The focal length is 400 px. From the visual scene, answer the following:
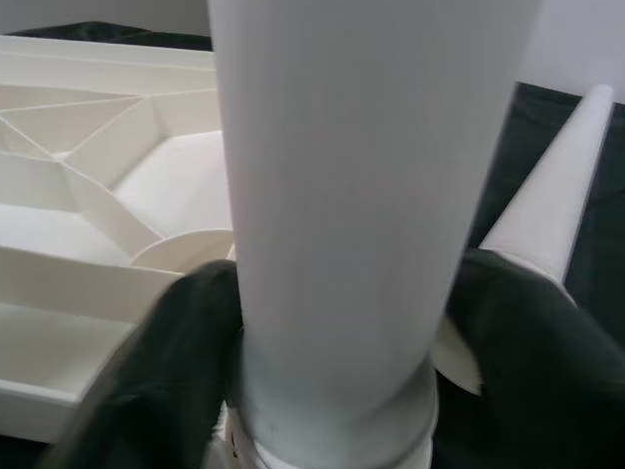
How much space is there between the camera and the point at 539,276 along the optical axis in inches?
2.80

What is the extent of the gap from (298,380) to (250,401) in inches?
0.58

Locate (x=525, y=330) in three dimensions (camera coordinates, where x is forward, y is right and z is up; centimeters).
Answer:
(6.4, 3.4, -1.5)

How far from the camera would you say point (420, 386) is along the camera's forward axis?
7.5 centimetres

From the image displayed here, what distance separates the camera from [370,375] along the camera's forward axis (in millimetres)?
66

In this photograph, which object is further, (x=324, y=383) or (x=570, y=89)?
(x=570, y=89)

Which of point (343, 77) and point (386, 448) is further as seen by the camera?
point (386, 448)

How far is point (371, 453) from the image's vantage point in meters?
0.07

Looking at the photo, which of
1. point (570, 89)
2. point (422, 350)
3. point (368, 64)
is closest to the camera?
point (368, 64)

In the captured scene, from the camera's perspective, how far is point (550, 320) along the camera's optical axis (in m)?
0.06

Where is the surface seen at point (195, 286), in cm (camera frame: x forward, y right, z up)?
(7.4, -2.2, -1.0)

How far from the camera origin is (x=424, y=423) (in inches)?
3.07

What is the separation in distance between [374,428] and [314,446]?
0.01 metres

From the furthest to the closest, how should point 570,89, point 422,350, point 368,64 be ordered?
point 570,89 → point 422,350 → point 368,64

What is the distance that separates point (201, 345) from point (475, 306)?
1.91 inches

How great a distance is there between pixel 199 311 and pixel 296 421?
0.085ft

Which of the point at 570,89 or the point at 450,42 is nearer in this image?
the point at 450,42

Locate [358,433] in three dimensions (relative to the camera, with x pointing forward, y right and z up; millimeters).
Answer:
(72, 8, -35)

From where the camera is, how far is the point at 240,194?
5.8cm

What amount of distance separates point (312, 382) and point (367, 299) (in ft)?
0.06

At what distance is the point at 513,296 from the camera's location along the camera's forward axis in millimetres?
68

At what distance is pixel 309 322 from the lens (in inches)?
2.36

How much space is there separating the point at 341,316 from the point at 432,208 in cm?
2.0
